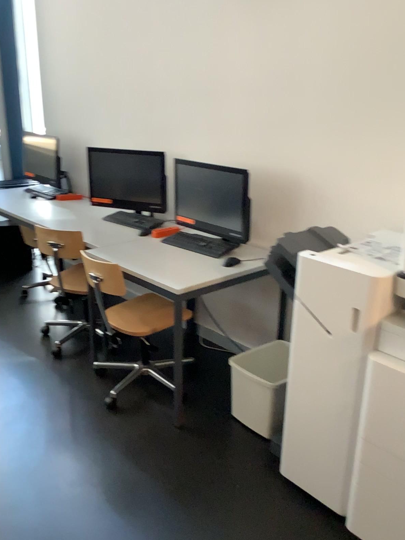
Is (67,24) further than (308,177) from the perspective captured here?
Yes

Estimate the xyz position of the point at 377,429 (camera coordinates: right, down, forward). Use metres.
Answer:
(0.58, 0.53, 1.79)

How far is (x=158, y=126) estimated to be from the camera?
3558 mm

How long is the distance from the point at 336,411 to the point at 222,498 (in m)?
0.62

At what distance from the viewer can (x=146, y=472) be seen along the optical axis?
2310 millimetres

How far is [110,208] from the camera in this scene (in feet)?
12.6

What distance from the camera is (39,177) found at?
14.6 ft

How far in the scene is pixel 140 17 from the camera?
137 inches

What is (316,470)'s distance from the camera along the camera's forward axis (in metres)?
2.08

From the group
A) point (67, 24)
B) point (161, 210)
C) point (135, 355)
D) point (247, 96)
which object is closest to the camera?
point (247, 96)

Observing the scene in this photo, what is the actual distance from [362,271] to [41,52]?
13.0ft

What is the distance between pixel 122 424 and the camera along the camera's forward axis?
2644 millimetres

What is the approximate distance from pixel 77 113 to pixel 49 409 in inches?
98.6

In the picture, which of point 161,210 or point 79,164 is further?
point 79,164

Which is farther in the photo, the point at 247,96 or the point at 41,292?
the point at 41,292

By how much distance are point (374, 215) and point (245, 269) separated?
0.65 m

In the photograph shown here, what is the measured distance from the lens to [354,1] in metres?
2.36

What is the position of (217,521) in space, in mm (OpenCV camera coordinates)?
(57, 965, 2056)

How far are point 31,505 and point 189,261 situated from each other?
1.34 metres

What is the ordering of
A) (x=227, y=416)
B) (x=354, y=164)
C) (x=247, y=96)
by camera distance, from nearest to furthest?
(x=354, y=164)
(x=227, y=416)
(x=247, y=96)

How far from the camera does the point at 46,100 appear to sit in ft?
15.6

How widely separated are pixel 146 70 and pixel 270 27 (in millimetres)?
1093

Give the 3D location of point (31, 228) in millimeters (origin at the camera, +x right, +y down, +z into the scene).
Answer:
(-1101, -267, 3465)
